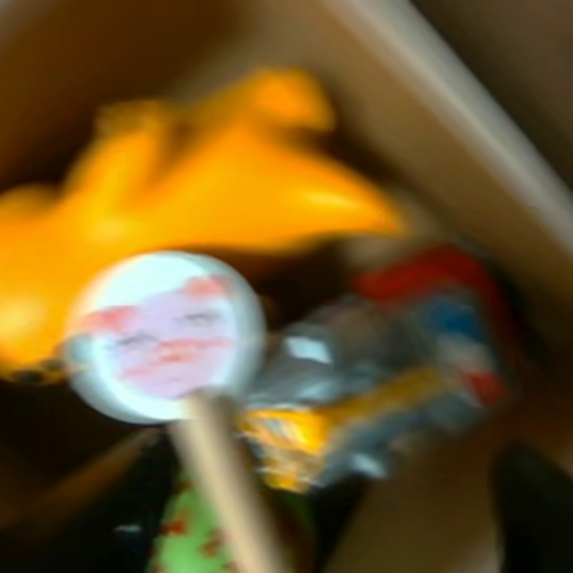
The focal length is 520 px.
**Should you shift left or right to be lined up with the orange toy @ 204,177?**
left

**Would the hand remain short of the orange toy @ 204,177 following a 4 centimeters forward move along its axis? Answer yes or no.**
yes

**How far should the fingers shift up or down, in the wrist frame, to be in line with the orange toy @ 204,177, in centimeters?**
up by 3.3 centimeters

